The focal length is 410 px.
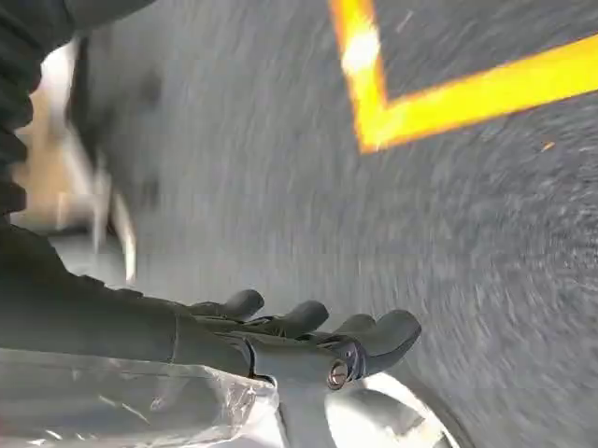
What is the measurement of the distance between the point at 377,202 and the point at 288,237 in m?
0.228

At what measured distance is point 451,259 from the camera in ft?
1.903

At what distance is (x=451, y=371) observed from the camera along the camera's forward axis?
2.030ft

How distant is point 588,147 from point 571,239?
0.346 feet

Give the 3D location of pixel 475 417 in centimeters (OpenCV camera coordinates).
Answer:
(26.7, 29.5, 61.0)

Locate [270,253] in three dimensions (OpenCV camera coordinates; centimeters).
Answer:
(-6.1, 6.2, 85.9)

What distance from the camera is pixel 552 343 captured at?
20.08 inches

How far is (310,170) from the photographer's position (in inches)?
28.61

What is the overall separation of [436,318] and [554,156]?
0.927 feet

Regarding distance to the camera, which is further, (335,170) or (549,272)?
(335,170)

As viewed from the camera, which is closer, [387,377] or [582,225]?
[582,225]

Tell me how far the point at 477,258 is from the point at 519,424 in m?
0.244

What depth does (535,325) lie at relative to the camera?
51.9 cm

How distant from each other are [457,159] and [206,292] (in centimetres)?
75.7

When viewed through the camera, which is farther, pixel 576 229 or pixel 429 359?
pixel 429 359

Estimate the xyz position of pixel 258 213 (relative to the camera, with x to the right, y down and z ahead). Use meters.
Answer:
(-0.086, -0.023, 0.854)

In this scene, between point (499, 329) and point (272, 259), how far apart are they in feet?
1.493

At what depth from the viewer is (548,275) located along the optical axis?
0.495 m

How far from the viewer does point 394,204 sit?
625 mm

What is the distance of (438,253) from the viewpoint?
0.592 meters

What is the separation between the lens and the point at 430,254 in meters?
0.602
